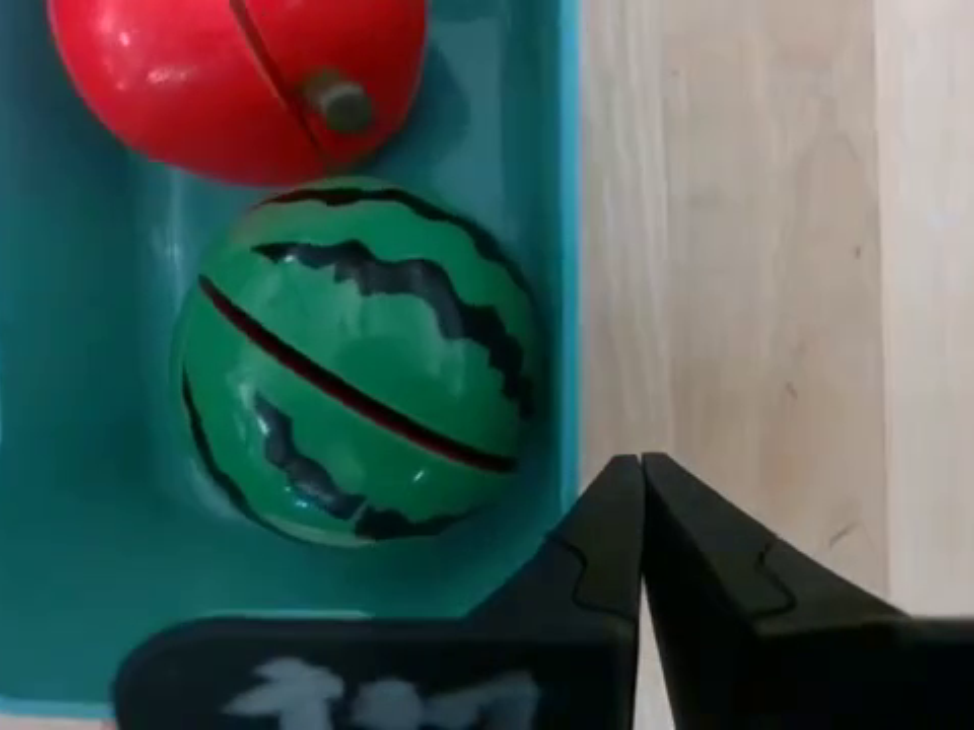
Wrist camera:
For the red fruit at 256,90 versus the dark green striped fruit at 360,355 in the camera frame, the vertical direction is up.
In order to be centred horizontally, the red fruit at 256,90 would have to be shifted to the right.
